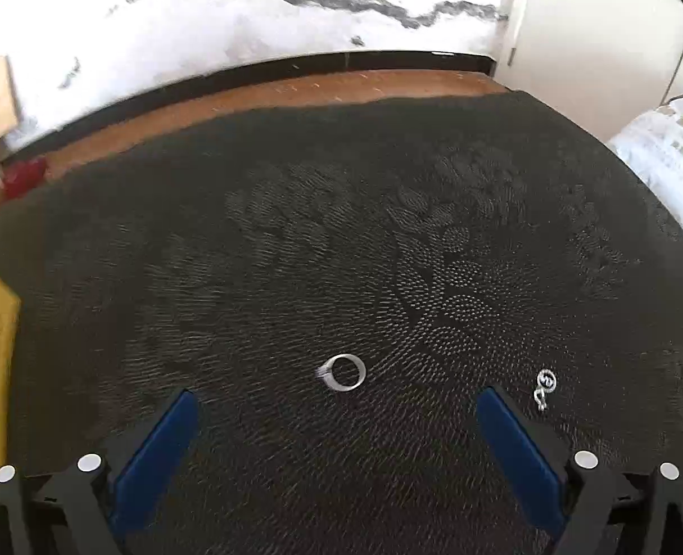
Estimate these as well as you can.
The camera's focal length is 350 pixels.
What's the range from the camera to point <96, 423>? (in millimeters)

Around 138 mm

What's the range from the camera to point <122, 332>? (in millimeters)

Around 170 mm

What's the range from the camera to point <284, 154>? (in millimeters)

Around 262 mm

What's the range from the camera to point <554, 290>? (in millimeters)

Around 198 mm

